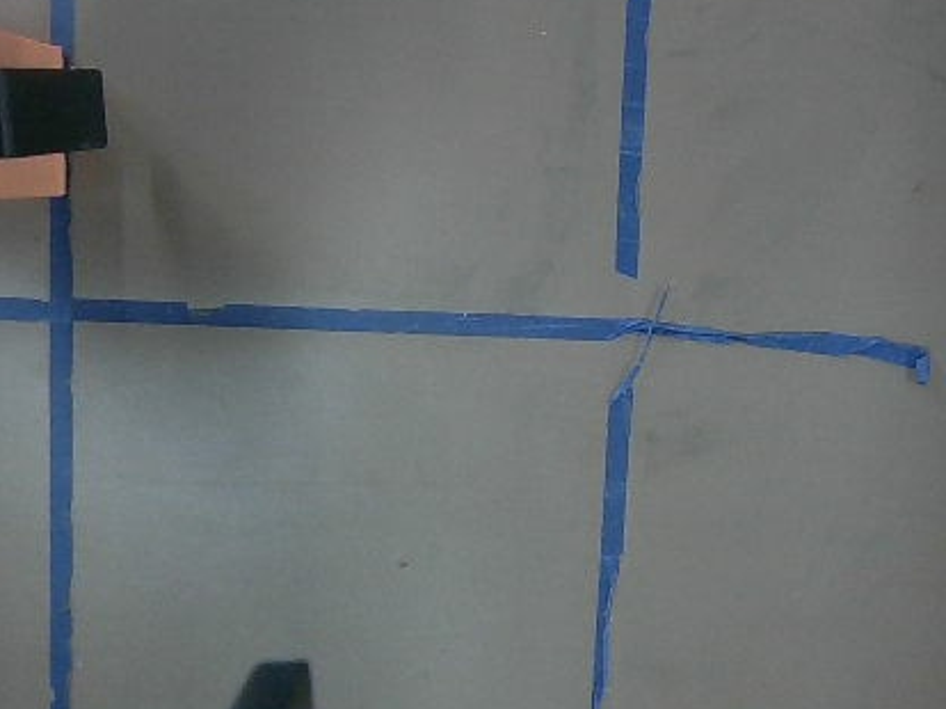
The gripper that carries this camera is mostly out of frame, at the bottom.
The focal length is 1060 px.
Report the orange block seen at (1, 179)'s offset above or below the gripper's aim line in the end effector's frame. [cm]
7.7 centimeters up
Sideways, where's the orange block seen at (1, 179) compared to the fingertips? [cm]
22.0 centimeters to the left
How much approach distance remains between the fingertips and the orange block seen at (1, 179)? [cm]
24.4 centimeters
